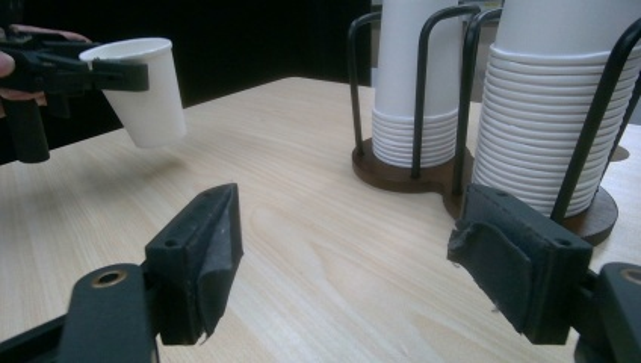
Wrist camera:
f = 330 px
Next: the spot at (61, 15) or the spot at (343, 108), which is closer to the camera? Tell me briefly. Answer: It looks like the spot at (343, 108) is nearer.
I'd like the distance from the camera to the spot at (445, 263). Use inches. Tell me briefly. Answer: Its depth is about 7.9 inches.
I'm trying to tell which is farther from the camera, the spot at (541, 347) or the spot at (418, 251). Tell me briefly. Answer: The spot at (418, 251) is further away.
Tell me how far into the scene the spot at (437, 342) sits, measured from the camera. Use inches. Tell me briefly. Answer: Close to 6.3 inches.
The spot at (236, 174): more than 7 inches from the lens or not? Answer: Yes.
